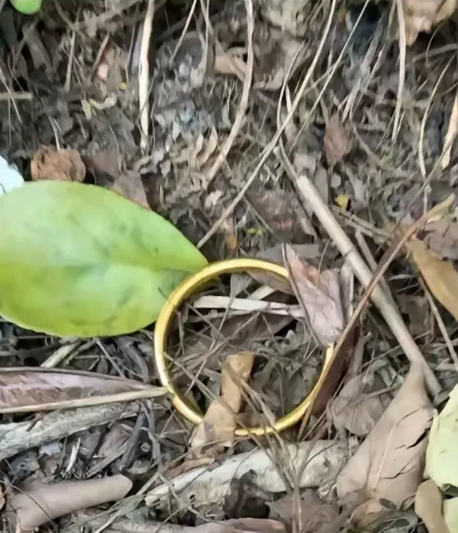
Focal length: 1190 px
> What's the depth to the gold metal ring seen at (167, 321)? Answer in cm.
14.3 centimetres
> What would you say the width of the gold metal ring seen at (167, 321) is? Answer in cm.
2.1 centimetres
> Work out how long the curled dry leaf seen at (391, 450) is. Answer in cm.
1.9 centimetres
